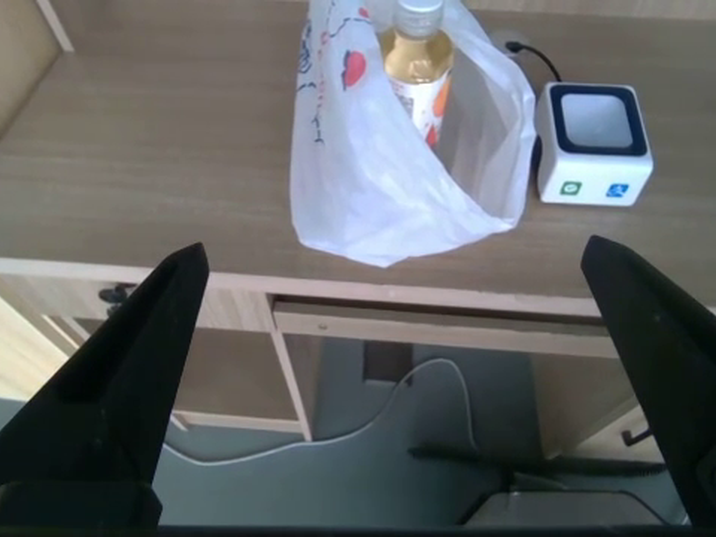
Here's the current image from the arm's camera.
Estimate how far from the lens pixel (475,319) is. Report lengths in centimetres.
~52.3 cm.
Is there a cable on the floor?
Yes, a pale cable runs across the floor.
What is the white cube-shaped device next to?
A white plastic bag
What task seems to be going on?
Possibly bagging or checking out items
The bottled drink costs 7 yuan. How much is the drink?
7 yuan
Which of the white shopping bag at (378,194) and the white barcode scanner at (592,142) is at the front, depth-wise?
The white shopping bag.
